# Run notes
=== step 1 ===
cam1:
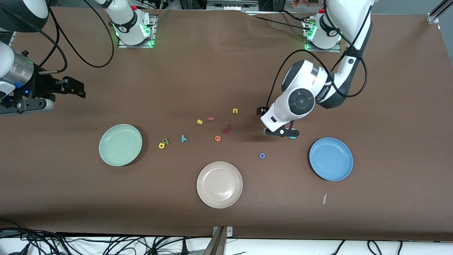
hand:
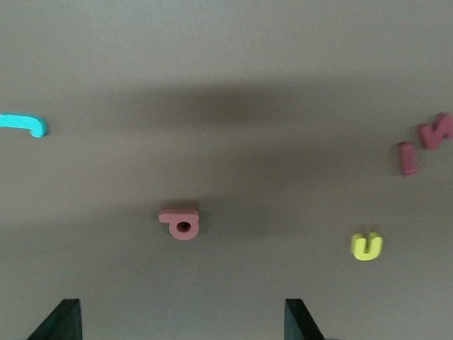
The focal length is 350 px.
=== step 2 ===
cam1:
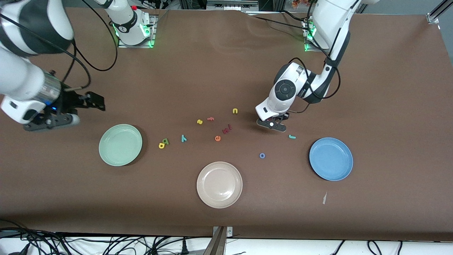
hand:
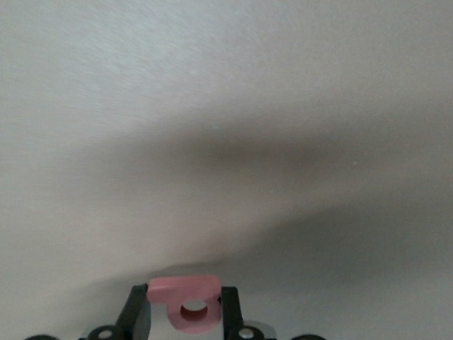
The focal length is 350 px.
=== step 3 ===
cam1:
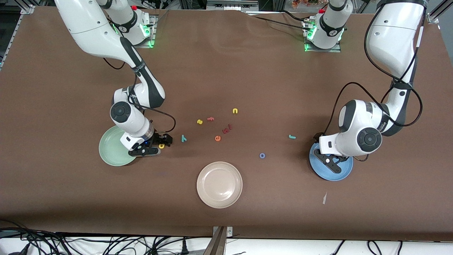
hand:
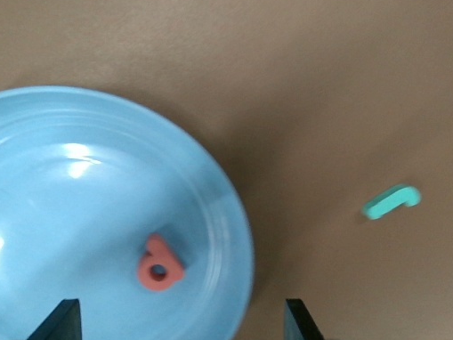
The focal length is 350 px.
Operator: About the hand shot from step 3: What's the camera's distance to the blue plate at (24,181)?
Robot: The camera is 7.2 inches from the blue plate at (24,181).
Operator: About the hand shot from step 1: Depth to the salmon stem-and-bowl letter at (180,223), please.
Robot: 11.2 inches.
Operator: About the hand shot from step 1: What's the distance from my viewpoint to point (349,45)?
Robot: 9.8 inches, roughly.
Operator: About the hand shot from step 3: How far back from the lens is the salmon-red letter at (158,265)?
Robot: Maybe 8.0 inches.
